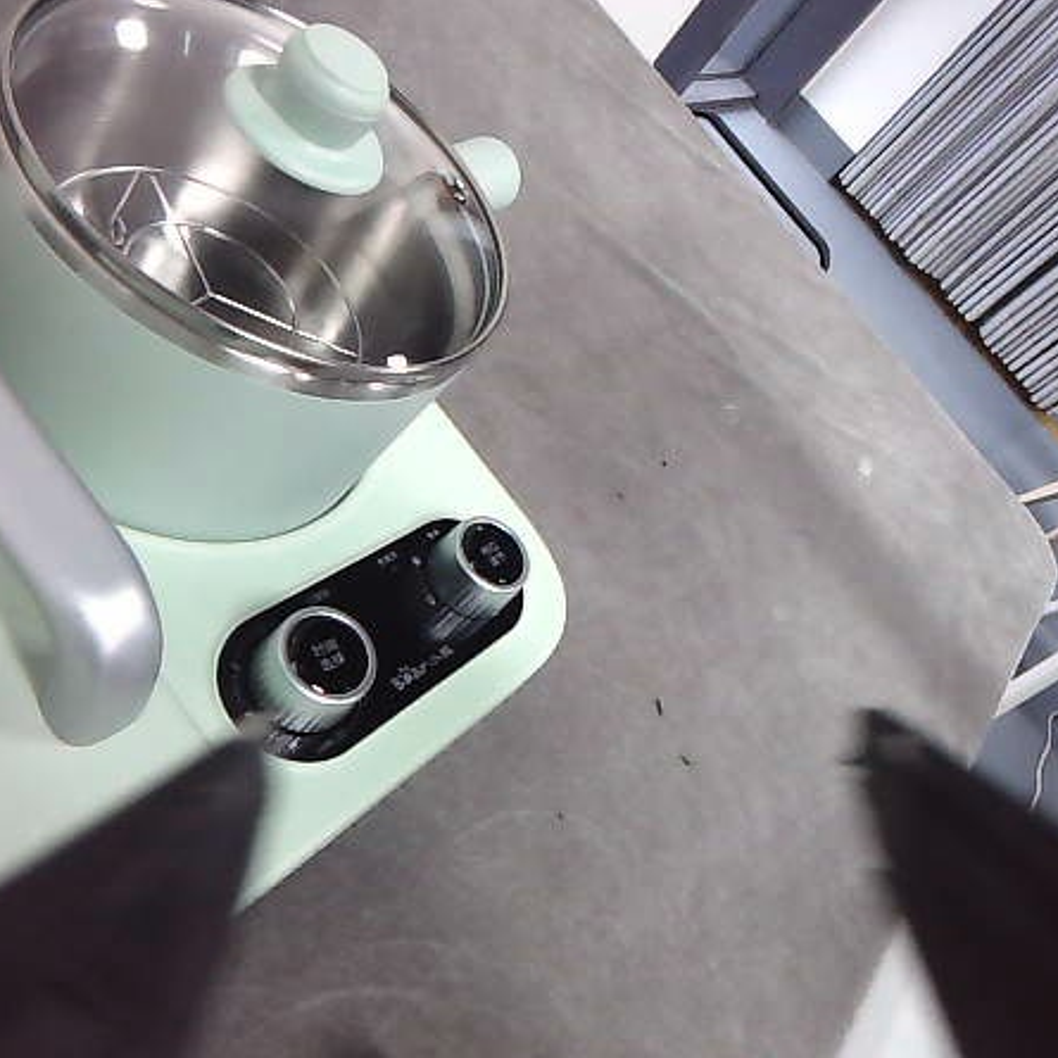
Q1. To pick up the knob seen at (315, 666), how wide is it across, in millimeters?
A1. approximately 37mm

